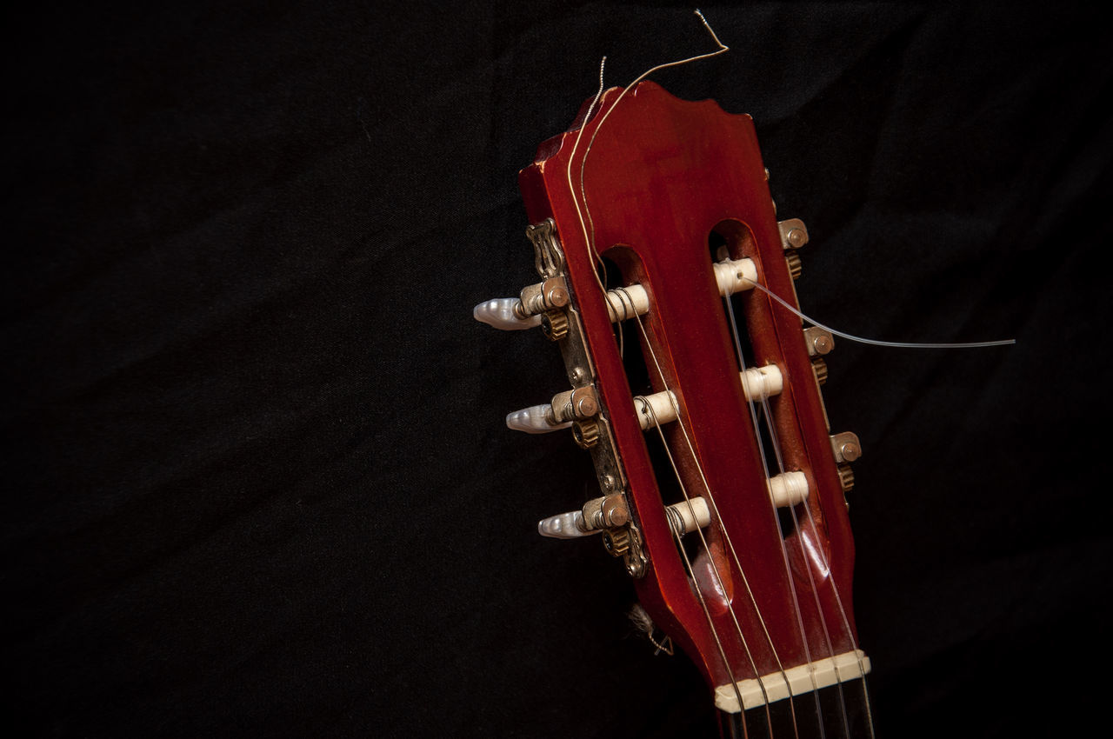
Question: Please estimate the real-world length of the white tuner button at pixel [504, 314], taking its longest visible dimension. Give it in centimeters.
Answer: Approx. 2.1 centimetres

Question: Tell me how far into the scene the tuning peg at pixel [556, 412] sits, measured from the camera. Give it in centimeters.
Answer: Approx. 33.7 centimetres

